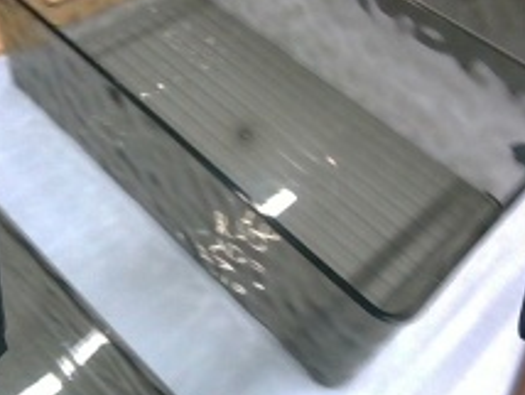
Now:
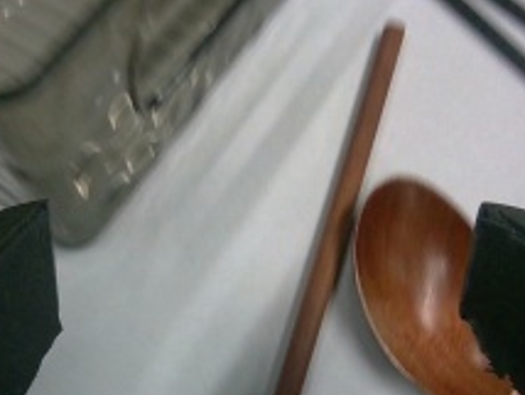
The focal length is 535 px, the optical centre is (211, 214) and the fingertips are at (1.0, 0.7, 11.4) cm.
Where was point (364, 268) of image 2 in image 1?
out of view
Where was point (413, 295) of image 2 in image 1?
out of view
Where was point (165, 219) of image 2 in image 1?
[391, 379]
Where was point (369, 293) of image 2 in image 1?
out of view
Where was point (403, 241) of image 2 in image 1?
out of view
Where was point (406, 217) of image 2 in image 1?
out of view
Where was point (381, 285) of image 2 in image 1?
out of view
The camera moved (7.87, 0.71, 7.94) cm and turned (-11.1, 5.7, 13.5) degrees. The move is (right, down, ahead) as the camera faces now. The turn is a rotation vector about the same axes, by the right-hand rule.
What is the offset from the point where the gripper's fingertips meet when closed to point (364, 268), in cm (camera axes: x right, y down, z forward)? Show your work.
Match in image 1: out of view, so can't triangulate
Estimated depth: about 15.0 cm
Right of the camera = (x - centre x) * depth / focal length = (364 - 211) * 15.0 / 535 = 4.3 cm
Down from the camera = (y - centre y) * depth / focal length = (268 - 214) * 15.0 / 535 = 1.5 cm
From the fingertips = (right, down, depth) - fingertips = (4.3, 1.5, 15.0) - (1.0, 0.7, 11.4) = (3.3, 0.8, 3.6) cm
Would closing now pinch that exact spot? no
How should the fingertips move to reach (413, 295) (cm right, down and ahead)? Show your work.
Match in image 1: out of view, so can't triangulate
Estimated depth: about 15.0 cm
Right of the camera = (x - centre x) * depth / focal length = (413 - 211) * 15.0 / 535 = 5.7 cm
Down from the camera = (y - centre y) * depth / focal length = (295 - 214) * 15.0 / 535 = 2.3 cm
From the fingertips = (right, down, depth) - fingertips = (5.7, 2.3, 15.0) - (1.0, 0.7, 11.4) = (4.7, 1.6, 3.6) cm
Would closing now pinch that exact spot? no
